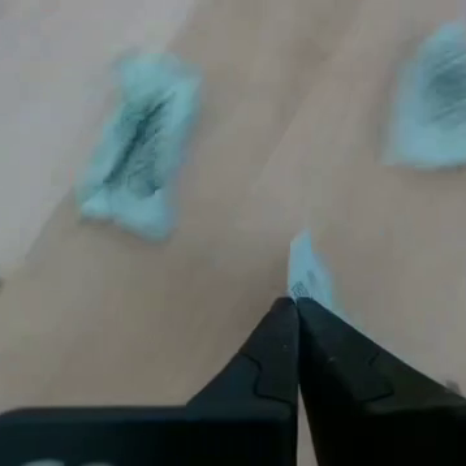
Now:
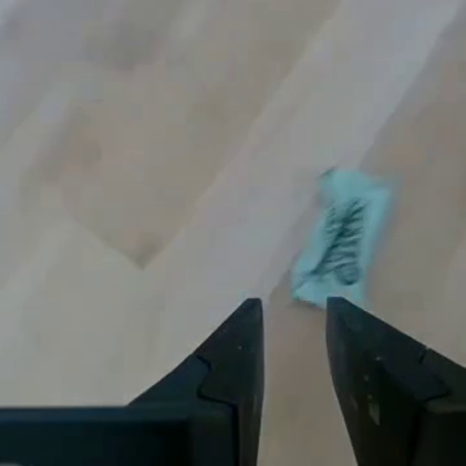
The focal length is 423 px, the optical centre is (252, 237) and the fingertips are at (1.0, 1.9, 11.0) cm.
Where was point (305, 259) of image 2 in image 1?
[94, 165]
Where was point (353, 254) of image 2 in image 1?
[153, 158]
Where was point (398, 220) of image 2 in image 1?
[208, 118]
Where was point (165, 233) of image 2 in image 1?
out of view
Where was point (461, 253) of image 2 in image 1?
[274, 155]
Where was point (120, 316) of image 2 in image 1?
out of view
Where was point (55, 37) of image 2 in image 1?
out of view
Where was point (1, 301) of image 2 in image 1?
out of view
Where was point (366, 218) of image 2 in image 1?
[169, 113]
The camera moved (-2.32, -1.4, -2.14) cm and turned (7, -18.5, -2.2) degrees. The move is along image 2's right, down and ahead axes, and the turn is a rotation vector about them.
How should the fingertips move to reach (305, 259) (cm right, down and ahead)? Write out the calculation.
In image 1: (94, 165)
Lens distortion: small
Corrected for the turn = (94, 165) rotated by (-7, 18.5, 2.2) degrees = (240, 218)
Shift in x = 240 - 305 = -65 px
Pixels from centre = 240 - 252 = -12 px
Depth = (focal length × move right - pixels from centre × move ahead) / shift = (423 × (-2.32) - (-12) × (-2.14)) / (-65) = (-981.36 - 25.68) / (-65) = -1007.04 / (-65) = 15.5 cm
Right of the camera = (x - centre x) × depth / focal length = (305 - 252) × 15.5 / 423 = 1.9 cm
Down from the camera = (y - centre y) × depth / focal length = (259 - 237) × 15.5 / 423 = 0.8 cm
From the fingertips = (right, down, depth) - fingertips = (1.9, 0.8, 15.5) - (1.0, 1.9, 11.0) = (0.9, -1.1, 4.5) cm
Between the fingers? no
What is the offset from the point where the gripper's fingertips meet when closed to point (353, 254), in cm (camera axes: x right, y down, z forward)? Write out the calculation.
In image 1: (153, 158)
Lens distortion: small
Corrected for the turn = (153, 158) rotated by (-7, 18.5, 2.2) degrees = (294, 211)
Shift in x = 294 - 353 = -59 px
Pixels from centre = 294 - 252 = 42 px
Depth = (focal length × move right - pixels from centre × move ahead) / shift = (423 × (-2.32) - 42 × (-2.14)) / (-59) = (-981.36 - (-89.88)) / (-59) = -891.48 / (-59) = 15.1 cm
Right of the camera = (x - centre x) × depth / focal length = (353 - 252) × 15.1 / 423 = 3.6 cm
Down from the camera = (y - centre y) × depth / focal length = (254 - 237) × 15.1 / 423 = 0.6 cm
From the fingertips = (right, down, depth) - fingertips = (3.6, 0.6, 15.1) - (1.0, 1.9, 11.0) = (2.6, -1.3, 4.1) cm
Between the fingers? no
